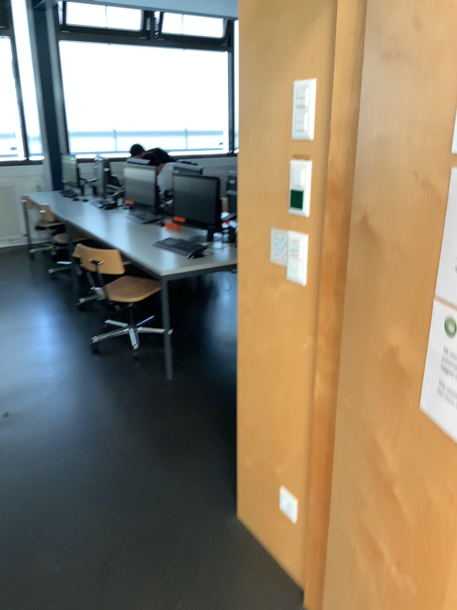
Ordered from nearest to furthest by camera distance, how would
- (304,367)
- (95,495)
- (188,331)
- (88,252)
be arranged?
(304,367) → (95,495) → (88,252) → (188,331)

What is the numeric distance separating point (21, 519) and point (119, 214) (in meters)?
3.21

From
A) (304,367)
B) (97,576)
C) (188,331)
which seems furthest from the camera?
(188,331)

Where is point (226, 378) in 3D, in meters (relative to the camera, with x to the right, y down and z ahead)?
(-0.01, 0.53, 3.33)

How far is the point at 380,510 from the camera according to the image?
1060 mm

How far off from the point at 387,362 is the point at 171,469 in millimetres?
1673

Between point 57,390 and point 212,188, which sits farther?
point 212,188

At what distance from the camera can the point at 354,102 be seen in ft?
3.64

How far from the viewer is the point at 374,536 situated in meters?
1.09

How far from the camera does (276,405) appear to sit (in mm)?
1643

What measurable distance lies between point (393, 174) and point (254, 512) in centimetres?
140

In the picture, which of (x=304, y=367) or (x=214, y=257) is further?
(x=214, y=257)

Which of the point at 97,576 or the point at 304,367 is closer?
the point at 304,367

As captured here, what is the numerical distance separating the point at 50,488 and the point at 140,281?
1666 millimetres

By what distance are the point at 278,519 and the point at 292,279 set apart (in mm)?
845

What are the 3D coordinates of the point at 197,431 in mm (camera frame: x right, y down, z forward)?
(-162, 717, 2750)

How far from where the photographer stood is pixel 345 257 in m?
1.21

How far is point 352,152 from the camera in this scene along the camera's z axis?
1134 mm

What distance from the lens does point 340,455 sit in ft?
4.07

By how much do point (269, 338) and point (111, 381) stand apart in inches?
75.6

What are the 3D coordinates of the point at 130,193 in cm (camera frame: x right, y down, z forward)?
(-92, -100, 485)

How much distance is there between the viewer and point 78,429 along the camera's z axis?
9.04ft

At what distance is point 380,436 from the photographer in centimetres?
105
